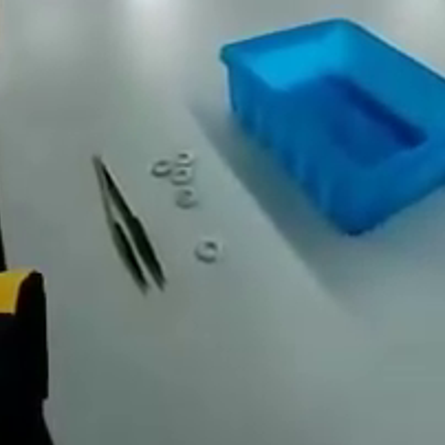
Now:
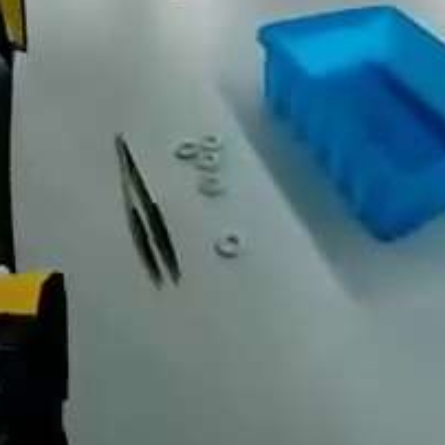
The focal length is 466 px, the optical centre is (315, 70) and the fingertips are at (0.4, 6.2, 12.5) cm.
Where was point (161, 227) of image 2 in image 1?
[143, 238]
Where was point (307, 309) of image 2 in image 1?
[285, 304]
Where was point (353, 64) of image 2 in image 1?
[313, 77]
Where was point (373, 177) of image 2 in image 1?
[337, 177]
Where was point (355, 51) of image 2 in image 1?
[314, 64]
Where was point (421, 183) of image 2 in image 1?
[379, 176]
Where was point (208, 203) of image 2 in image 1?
[185, 214]
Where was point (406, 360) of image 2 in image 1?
[383, 345]
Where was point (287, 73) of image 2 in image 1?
[250, 89]
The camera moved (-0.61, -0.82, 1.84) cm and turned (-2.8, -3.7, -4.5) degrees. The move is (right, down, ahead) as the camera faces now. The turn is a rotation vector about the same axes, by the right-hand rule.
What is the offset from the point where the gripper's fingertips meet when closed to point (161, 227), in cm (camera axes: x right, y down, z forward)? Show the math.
Match in image 1: (143, 238)
Lens distortion: too large to triangulate
Depth by eye ≈ 23.5 cm
Right of the camera ≈ -8.4 cm
Down from the camera ≈ 8.6 cm
From the fingertips = (right, down, depth) - fingertips = (-8.4, 8.6, 23.5) - (0.4, 6.2, 12.5) = (-8.8, 2.4, 11.0) cm
Would the fingertips close on that exact spot? no
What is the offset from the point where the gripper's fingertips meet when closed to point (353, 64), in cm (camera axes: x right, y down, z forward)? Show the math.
Match in image 1: (313, 77)
Lens distortion: too large to triangulate
Depth by eye ≈ 37.9 cm
Right of the camera = (x - centre x) · depth / focal length = (353 - 315) · 37.9 / 466 = 3.1 cm
Down from the camera = (y - centre y) · depth / focal length = (64 - 70) · 37.9 / 466 = -0.5 cm
From the fingertips = (right, down, depth) - fingertips = (3.1, -0.5, 37.9) - (0.4, 6.2, 12.5) = (2.7, -6.7, 25.4) cm
Would the fingertips close on that exact spot? no
